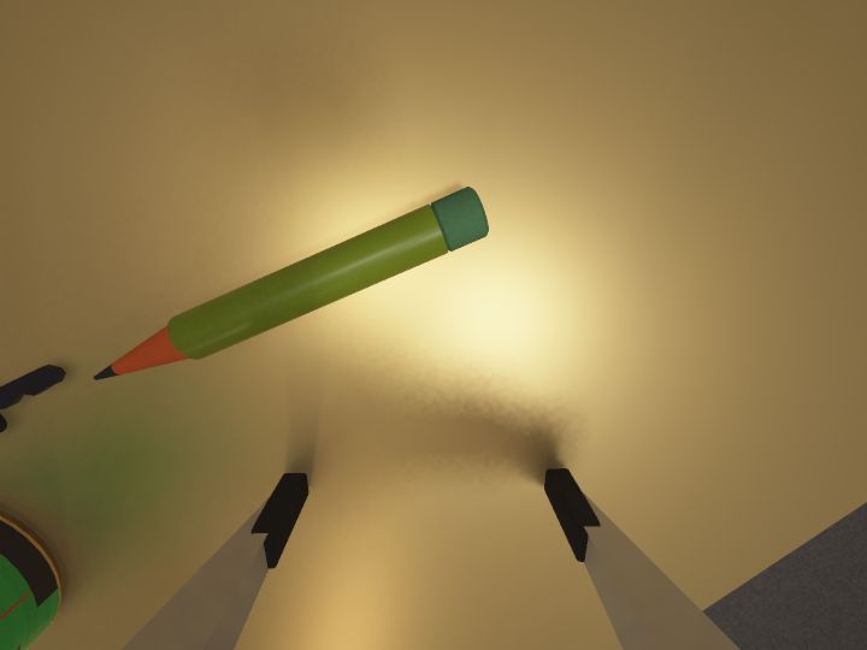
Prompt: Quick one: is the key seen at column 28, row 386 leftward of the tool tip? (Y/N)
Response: Y

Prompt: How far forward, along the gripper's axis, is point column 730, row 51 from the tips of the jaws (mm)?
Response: around 6mm

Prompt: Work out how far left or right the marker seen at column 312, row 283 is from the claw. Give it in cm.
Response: left 3.2cm

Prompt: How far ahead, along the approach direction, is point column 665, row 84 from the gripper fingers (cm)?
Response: around 0.6cm

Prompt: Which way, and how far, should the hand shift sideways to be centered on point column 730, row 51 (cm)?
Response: right 8.9cm

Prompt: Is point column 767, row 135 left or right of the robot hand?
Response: right

